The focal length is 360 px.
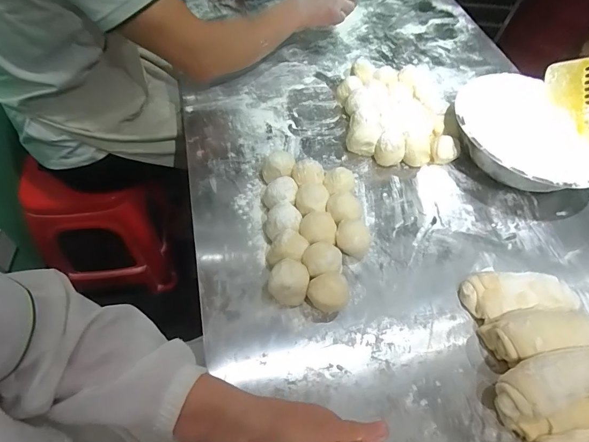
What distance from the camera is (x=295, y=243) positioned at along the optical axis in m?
0.51

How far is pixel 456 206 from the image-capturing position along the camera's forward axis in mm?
635

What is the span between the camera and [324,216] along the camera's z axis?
0.55m

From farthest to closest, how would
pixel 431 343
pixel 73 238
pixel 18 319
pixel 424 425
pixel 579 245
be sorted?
pixel 73 238 > pixel 579 245 > pixel 431 343 > pixel 424 425 > pixel 18 319

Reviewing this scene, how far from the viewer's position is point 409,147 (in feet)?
2.14

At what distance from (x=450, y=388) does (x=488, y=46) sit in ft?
2.78

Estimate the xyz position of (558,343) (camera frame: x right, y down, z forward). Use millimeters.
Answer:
(317, 146, 448)

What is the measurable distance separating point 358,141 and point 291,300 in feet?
1.06

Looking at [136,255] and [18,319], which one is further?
[136,255]

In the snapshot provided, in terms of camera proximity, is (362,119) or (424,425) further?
(362,119)

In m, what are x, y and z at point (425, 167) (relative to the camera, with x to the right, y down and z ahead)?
(0.240, -0.099, 0.678)

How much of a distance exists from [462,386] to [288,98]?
0.59m

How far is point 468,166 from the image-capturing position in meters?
0.69

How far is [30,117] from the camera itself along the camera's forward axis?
708 millimetres

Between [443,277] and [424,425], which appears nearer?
[424,425]

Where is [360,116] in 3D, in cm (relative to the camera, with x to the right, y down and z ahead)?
(12.0, -19.2, 67.4)

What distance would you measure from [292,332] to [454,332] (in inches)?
8.91

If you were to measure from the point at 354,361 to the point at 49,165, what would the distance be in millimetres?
764

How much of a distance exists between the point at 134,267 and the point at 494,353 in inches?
39.47

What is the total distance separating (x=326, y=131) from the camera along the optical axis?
712mm

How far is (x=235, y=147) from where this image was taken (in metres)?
0.68

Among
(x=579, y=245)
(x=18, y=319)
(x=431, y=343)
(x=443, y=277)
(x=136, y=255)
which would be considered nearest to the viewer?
(x=18, y=319)

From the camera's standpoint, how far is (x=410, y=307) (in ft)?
1.72
